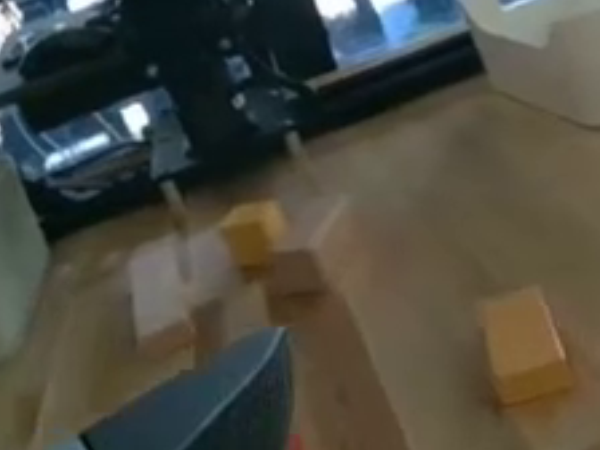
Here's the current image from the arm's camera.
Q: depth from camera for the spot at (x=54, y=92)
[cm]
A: 105.1 cm
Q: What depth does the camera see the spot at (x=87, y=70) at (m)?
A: 1.012 m
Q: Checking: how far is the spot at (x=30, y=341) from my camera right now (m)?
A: 0.581 m
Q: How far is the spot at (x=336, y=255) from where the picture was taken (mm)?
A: 516 mm
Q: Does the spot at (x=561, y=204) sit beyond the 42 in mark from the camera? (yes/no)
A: no
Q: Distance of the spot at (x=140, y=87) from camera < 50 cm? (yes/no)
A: no
